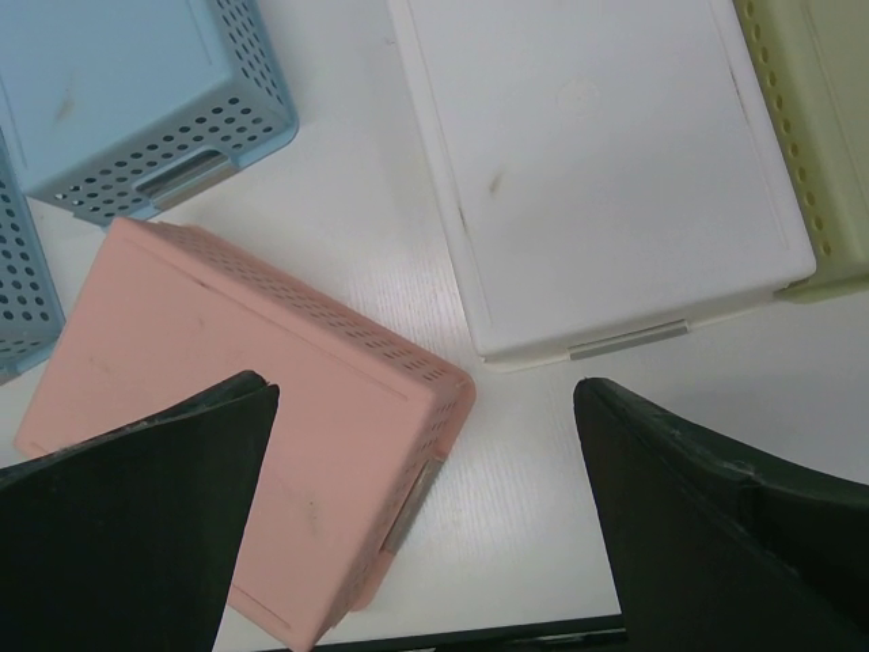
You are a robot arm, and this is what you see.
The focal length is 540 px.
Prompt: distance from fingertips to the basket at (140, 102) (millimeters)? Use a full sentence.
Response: The distance separating the basket at (140, 102) from the fingertips is 348 millimeters.

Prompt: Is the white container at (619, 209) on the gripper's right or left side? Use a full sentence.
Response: The lateral correction needed for the white container at (619, 209) is to the right.

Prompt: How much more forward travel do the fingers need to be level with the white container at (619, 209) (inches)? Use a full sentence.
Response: Moving straight along its axis, the tool tip reaches the level of the white container at (619, 209) after 6.4 inches.

